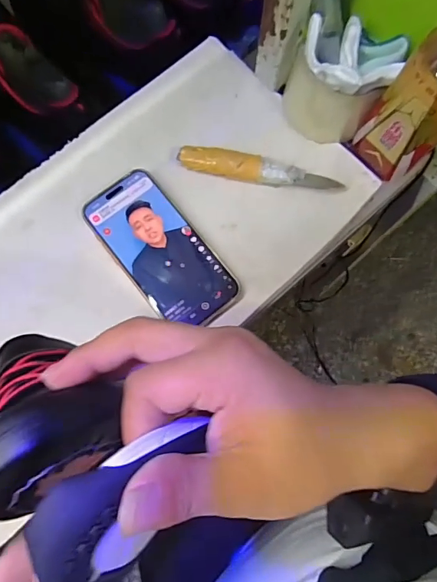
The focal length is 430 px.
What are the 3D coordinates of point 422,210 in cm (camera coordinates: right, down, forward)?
(61.0, -23.9, 129.6)

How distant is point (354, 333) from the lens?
1.24 meters

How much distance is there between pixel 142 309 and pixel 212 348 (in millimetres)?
230

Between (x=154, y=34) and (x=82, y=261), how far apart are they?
28.5cm

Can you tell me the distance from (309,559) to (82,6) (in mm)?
604

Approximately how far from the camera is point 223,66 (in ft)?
1.57

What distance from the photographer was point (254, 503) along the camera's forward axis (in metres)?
0.17

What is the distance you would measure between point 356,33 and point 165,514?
41.9 cm

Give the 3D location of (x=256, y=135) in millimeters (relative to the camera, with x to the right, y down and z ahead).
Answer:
(40, -166, 462)

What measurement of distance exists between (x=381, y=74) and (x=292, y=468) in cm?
36.9

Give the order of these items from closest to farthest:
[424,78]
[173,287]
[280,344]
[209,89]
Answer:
[424,78]
[173,287]
[209,89]
[280,344]

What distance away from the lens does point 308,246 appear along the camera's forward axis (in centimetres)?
43.7

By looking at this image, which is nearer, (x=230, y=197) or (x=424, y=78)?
(x=424, y=78)

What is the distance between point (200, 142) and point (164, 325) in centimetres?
30.4

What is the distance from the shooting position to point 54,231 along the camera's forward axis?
432 mm

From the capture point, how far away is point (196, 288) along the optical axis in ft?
1.35

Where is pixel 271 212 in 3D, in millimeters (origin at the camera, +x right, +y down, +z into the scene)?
(54, -80, 443)

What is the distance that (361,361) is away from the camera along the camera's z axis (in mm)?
1223

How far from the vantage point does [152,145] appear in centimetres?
45.5

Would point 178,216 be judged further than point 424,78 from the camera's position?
Yes

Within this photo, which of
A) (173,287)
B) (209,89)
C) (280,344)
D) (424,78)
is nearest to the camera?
(424,78)

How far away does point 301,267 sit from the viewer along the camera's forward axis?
1.424 ft
